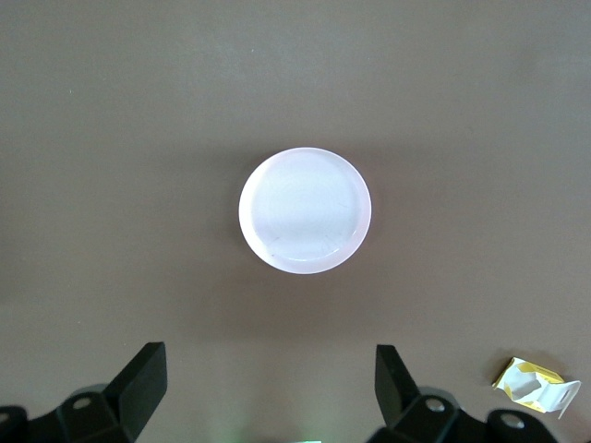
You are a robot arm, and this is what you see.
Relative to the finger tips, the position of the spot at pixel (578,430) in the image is lower.
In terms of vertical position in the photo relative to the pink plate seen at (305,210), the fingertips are further down.
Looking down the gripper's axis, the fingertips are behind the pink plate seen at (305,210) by 357 millimetres.
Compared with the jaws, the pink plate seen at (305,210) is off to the right.
